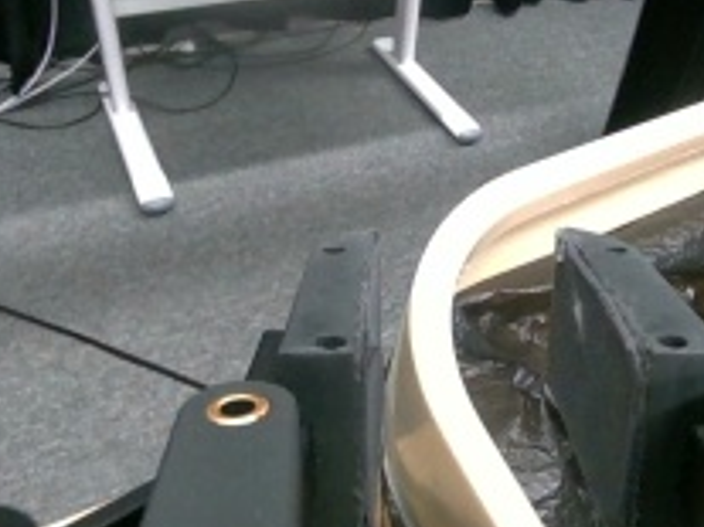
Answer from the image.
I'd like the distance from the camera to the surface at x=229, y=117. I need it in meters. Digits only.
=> 1.79
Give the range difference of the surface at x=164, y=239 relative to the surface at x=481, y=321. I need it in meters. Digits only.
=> 1.34
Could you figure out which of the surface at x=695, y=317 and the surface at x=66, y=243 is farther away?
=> surface at x=66, y=243
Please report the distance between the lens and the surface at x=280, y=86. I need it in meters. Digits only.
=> 1.91
